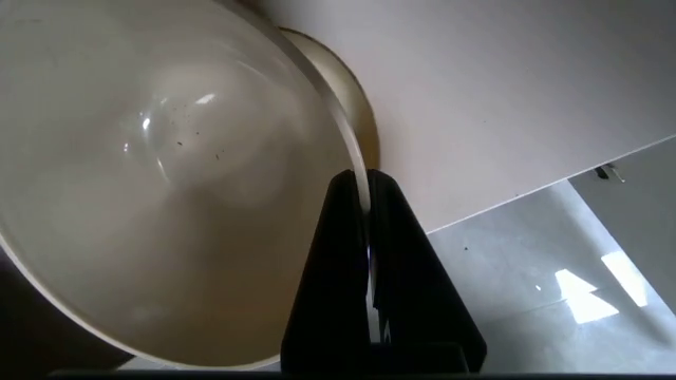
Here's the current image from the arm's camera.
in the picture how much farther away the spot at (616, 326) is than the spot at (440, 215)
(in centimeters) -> 32
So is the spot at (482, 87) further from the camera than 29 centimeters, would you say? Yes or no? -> no
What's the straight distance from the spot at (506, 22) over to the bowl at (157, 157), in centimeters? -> 20
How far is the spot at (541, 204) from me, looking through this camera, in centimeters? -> 54
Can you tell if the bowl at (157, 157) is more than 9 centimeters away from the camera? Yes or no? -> yes
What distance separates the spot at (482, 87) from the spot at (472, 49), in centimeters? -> 2
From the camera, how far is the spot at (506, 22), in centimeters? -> 19
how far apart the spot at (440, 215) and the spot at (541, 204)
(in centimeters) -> 42
